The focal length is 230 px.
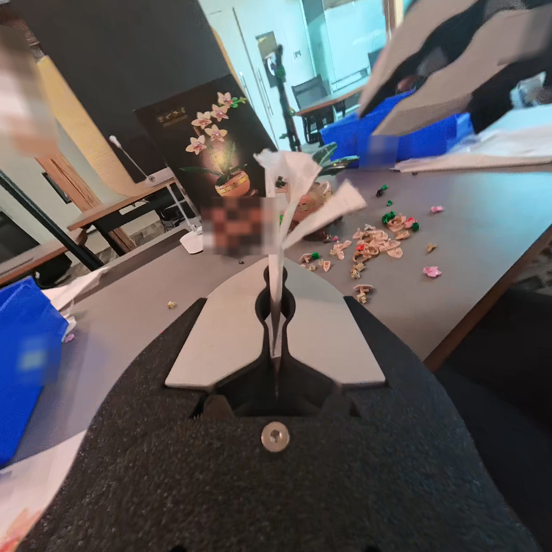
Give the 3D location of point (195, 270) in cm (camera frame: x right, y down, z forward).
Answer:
(-15.4, -1.1, 44.2)

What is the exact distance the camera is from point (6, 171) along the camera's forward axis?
3584mm

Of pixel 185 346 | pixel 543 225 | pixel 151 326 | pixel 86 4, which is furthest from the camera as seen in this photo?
pixel 86 4

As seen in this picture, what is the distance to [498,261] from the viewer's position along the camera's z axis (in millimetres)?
220

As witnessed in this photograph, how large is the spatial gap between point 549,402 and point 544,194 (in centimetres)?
22.7

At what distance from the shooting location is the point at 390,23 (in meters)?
3.389

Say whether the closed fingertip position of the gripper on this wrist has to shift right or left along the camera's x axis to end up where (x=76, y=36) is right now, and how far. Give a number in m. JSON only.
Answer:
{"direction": "left", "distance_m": 0.330}

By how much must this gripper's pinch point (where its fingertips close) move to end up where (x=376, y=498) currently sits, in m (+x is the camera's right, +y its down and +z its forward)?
(0.018, 0.049, -0.103)

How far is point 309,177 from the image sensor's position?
9.7cm

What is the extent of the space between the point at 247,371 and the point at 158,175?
0.490 metres

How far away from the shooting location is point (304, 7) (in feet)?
14.447

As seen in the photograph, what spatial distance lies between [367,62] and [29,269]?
21.309 feet

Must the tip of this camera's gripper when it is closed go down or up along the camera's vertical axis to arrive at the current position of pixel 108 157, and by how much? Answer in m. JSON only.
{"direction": "up", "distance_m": 0.208}

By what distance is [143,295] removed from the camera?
0.434 meters

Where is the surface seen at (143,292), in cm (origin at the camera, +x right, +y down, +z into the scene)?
(-25.4, 3.2, 44.4)

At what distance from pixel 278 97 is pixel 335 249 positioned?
18.739ft

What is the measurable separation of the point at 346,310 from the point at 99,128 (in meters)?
0.546

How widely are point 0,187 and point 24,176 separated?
1228 mm

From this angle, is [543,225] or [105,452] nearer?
[105,452]

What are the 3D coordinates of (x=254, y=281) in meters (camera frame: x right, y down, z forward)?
(-0.010, 0.002, 0.105)

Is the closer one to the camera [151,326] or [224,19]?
[151,326]

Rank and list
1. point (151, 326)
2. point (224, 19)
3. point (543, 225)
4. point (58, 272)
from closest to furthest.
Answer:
1. point (543, 225)
2. point (151, 326)
3. point (58, 272)
4. point (224, 19)

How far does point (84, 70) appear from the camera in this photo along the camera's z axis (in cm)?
39.3

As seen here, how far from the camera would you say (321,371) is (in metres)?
0.067

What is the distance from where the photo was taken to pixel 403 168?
46.5 centimetres

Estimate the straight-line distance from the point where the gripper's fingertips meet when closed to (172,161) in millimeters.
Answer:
354

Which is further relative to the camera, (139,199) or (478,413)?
(139,199)
